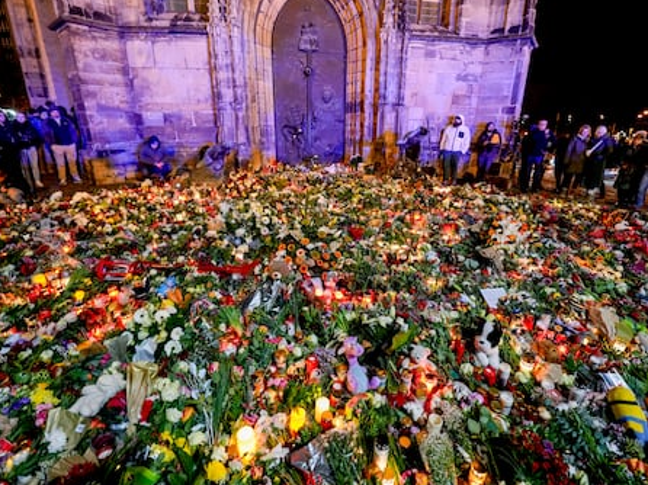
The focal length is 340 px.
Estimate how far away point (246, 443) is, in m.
2.40
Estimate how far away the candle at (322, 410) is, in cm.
268.3
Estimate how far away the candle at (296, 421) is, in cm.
261.9
